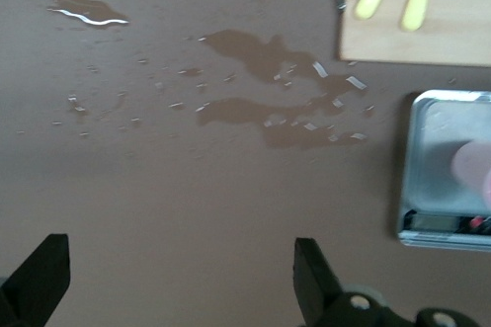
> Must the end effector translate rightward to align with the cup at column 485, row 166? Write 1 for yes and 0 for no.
1
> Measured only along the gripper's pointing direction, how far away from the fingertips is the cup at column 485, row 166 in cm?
22.6 cm forward.
